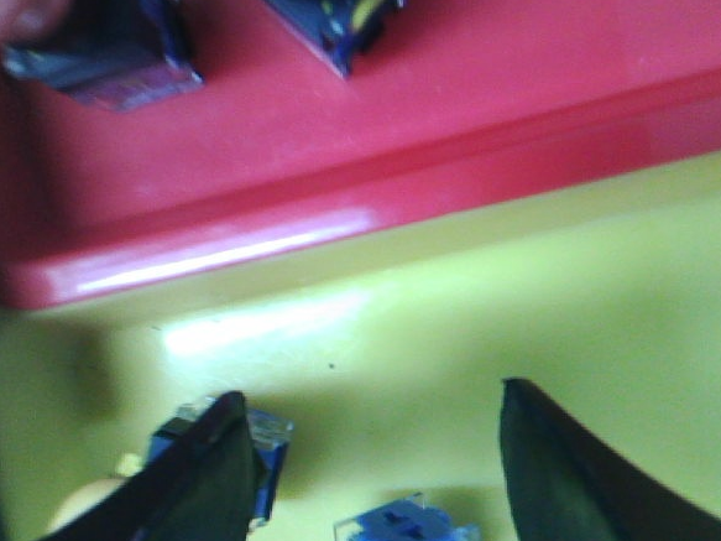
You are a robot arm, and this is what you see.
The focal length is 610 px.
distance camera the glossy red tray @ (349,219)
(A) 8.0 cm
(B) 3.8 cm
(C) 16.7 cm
(C)

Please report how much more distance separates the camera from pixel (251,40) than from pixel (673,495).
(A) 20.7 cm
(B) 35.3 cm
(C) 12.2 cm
(C)

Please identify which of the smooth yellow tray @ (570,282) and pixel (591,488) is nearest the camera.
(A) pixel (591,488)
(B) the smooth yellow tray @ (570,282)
(A)

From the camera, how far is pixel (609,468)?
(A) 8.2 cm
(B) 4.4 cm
(A)

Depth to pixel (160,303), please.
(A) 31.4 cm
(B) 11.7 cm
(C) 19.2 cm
(C)

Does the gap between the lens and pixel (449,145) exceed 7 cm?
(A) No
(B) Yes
(B)

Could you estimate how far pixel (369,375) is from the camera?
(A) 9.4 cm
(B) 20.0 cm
(B)

